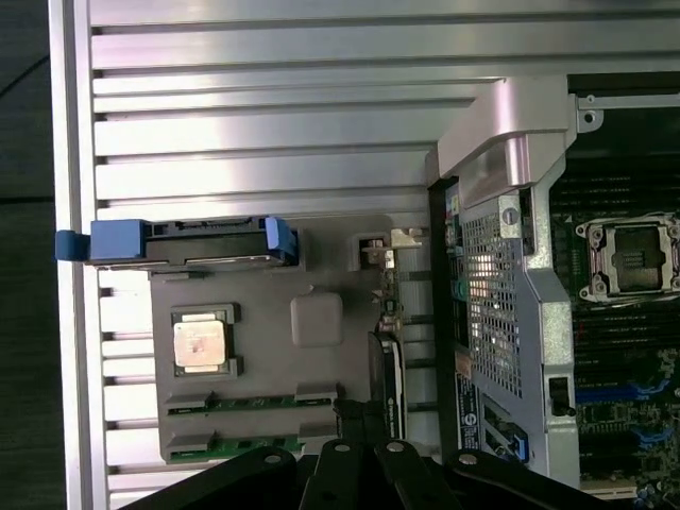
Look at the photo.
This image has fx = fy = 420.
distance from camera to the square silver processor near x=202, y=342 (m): 0.355
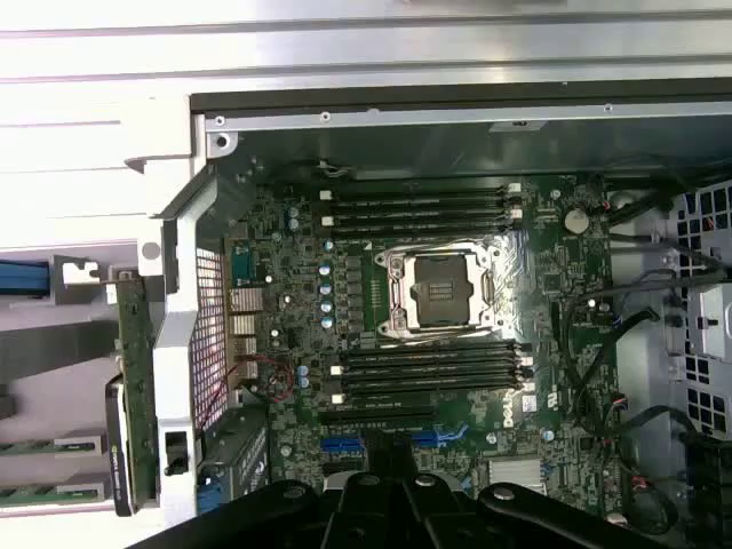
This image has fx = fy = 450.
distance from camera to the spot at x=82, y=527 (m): 0.369
